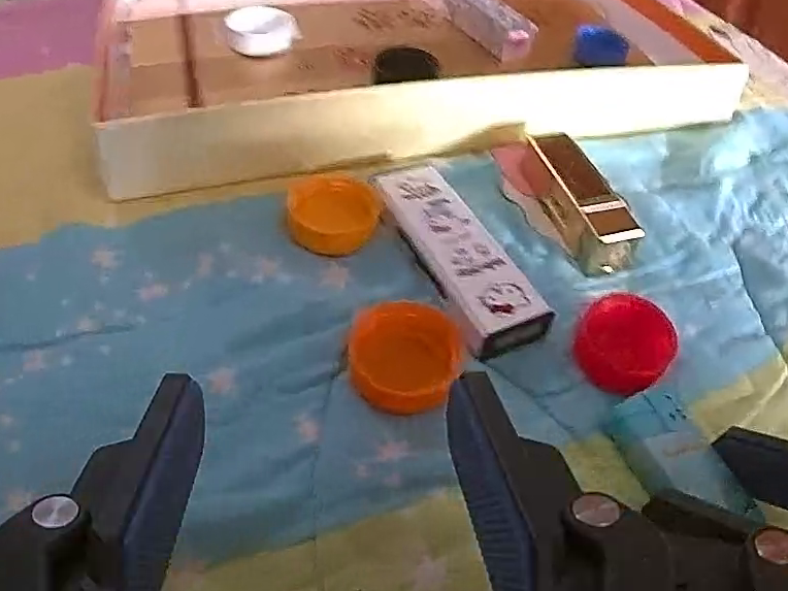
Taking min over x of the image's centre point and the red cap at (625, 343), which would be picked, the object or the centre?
the centre
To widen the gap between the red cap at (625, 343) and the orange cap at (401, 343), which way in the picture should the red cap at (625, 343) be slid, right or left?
right
